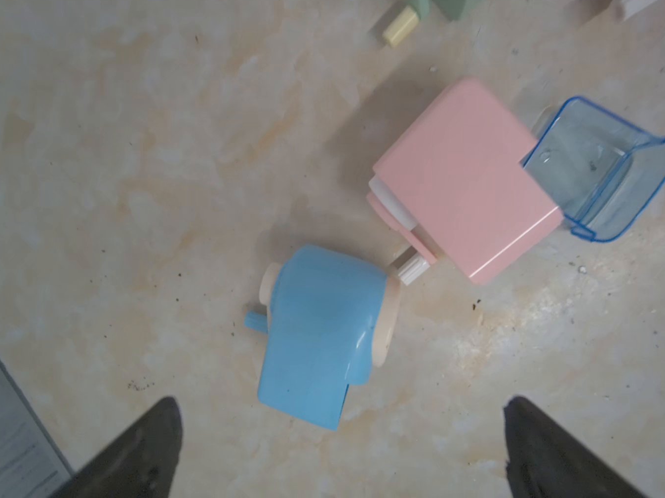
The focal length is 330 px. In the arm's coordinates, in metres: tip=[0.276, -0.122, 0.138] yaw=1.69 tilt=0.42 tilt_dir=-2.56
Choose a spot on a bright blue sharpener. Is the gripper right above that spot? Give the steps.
Bright blue sharpener: pixel (319, 331)
Going straight down, the gripper lands at: (363, 305)
Gap right in the picture: about -0.022 m
Gap up in the picture: about -0.012 m
Picture right, in the arm's axes = (cos(yaw), sin(yaw)) = (cos(1.69), sin(1.69)) = (-0.119, 0.993)
Picture up, in the arm's axes = (-sin(yaw), cos(yaw)) = (-0.993, -0.119)
Move = gap right * picture right + gap up * picture up = -0.022 * (-0.119, 0.993) + (-0.012) * (-0.993, -0.119) = (0.015, -0.020) m
Target = tip + move = (0.276, -0.122) + (0.015, -0.020) = (0.291, -0.142) m
Length of the move = sqrt(0.015^2 + (-0.020)^2) = 0.025 m
Lined up (within 0.02 m)? 0.025 >= 0.02, so no
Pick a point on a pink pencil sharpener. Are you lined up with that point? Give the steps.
Pink pencil sharpener: pixel (462, 178)
Going straight down, the gripper lands at: (363, 305)
Gap right in the picture: about 0.046 m
Gap up in the picture: about 0.062 m
Picture right, in the arm's axes = (cos(yaw), sin(yaw)) = (cos(1.69), sin(1.69)) = (-0.119, 0.993)
Picture up, in the arm's axes = (-sin(yaw), cos(yaw)) = (-0.993, -0.119)
Move = gap right * picture right + gap up * picture up = 0.046 * (-0.119, 0.993) + 0.062 * (-0.993, -0.119) = (-0.067, 0.038) m
Target = tip + move = (0.276, -0.122) + (-0.067, 0.038) = (0.209, -0.084) m
Length of the move = sqrt((-0.067)^2 + 0.038^2) = 0.077 m
Lined up (within 0.02 m)? 0.077 >= 0.02, so no
